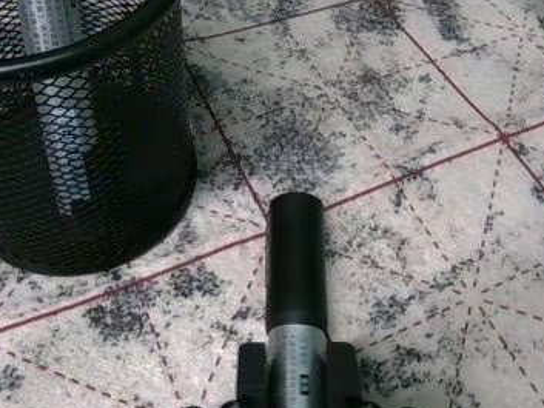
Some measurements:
What's the distance from my viewpoint to pixel (470, 122)?
A: 64 mm B: 242 mm C: 124 mm D: 33 mm
Answer: B
From this vantage point, how far off is pixel (336, 328)?
A: 90 mm B: 42 mm C: 19 mm D: 195 mm
Answer: D
What's the extra depth of pixel (245, 43) beyond pixel (250, 244)?
A: 110 mm B: 52 mm
Answer: B
How far is pixel (210, 390) to pixel (361, 171)?
A: 359 mm B: 148 mm C: 95 mm D: 231 mm
Answer: C
Distance between pixel (250, 244) and pixel (336, 328) please
A: 40 mm B: 81 mm
Answer: A
From this vantage point, how far off is pixel (361, 171)?
A: 226 mm B: 393 mm C: 1183 mm D: 682 mm
Answer: A
